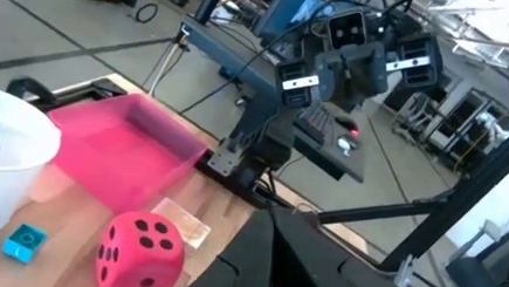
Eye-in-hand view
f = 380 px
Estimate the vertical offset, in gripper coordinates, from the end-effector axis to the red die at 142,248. Down by 7.1 in.
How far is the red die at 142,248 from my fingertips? 13.3 in.
